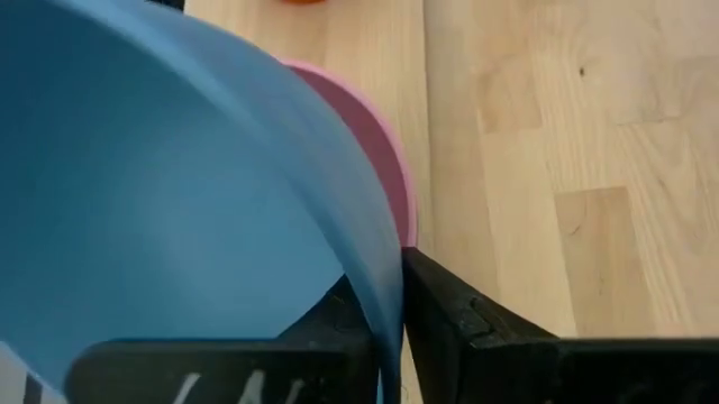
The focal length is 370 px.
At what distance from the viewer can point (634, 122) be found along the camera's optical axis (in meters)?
0.255

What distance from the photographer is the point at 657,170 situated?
0.805 feet

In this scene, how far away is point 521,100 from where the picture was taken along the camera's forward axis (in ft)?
0.892

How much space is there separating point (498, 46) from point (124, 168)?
272 millimetres

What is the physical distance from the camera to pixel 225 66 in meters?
0.063

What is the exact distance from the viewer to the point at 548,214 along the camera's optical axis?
25.2 cm

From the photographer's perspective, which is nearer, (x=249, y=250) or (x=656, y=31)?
(x=249, y=250)

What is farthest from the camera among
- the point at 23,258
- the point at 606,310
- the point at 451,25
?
the point at 451,25

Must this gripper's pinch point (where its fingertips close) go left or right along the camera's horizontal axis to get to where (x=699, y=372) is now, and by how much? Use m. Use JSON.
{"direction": "right", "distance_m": 0.023}

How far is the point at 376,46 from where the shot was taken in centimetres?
25.8

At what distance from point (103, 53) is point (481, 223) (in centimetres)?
22.9

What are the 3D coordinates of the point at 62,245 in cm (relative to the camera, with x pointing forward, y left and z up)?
(13.3, 11.1, -1.5)

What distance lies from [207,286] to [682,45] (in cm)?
34.9

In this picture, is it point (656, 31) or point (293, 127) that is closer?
point (293, 127)

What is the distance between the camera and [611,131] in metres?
0.256

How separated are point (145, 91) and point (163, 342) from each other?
106 mm

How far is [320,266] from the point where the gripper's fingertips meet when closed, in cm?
3.1

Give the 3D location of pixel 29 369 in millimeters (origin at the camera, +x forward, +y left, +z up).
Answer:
(123, 114, -56)

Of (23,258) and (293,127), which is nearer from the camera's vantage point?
(293,127)

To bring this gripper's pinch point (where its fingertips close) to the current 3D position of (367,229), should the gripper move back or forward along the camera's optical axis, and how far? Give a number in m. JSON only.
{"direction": "back", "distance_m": 0.032}

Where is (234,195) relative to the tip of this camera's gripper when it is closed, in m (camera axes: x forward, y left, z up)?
(0.024, 0.057, 0.023)

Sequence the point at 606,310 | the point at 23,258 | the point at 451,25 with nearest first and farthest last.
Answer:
the point at 23,258, the point at 606,310, the point at 451,25

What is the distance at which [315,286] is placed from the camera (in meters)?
0.131

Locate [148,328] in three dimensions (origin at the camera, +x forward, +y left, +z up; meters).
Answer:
(0.143, 0.085, -0.049)

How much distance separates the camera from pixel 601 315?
0.766 ft

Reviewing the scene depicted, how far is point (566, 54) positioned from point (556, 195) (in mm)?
113

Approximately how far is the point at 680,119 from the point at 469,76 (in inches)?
5.79
